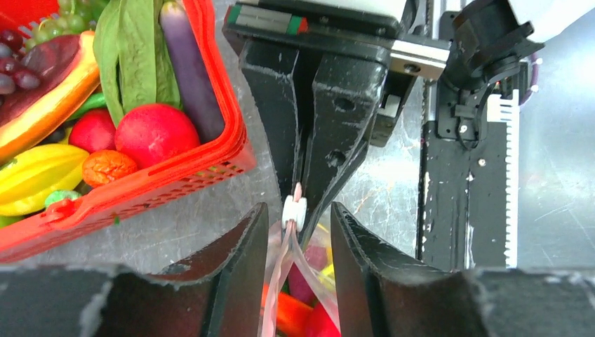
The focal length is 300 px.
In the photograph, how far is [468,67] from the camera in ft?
1.166

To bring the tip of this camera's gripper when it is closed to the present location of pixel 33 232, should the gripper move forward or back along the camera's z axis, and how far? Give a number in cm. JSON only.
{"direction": "forward", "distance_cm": 6.9}

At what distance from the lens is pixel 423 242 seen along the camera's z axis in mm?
424

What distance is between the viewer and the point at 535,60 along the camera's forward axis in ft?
1.440

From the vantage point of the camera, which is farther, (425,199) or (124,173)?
(425,199)

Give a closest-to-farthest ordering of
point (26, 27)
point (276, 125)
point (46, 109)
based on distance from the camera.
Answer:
point (276, 125) < point (46, 109) < point (26, 27)

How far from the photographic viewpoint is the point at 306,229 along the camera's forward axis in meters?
0.160

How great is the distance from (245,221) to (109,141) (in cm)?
31.2

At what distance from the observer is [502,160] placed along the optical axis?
42.8 centimetres

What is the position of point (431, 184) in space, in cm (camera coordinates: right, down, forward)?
(18.4, 2.2, 43.3)

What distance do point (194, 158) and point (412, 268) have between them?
6.92 inches

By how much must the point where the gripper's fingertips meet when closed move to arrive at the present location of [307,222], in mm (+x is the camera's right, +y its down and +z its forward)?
(5, 9, 8)

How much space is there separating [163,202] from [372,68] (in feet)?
1.345

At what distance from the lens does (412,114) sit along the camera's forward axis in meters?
0.450

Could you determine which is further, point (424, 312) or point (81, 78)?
point (81, 78)

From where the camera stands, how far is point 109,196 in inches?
8.30

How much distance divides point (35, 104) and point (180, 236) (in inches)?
9.26

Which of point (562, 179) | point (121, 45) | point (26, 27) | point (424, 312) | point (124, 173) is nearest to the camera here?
point (424, 312)

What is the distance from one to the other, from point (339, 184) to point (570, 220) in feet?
1.375

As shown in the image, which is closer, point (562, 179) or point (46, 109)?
point (46, 109)

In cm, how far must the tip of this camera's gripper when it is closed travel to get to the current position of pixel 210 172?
20.4

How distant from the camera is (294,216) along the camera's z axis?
0.152 metres

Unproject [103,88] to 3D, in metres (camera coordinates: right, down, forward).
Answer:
(-0.209, -0.085, 0.316)

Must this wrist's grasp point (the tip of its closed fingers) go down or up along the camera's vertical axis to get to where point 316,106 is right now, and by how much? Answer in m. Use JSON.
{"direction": "up", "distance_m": 0.041}

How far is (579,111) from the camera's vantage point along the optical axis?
431 millimetres

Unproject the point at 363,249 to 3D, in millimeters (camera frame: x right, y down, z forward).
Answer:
(18, 23, 87)

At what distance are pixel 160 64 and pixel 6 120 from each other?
0.182 meters
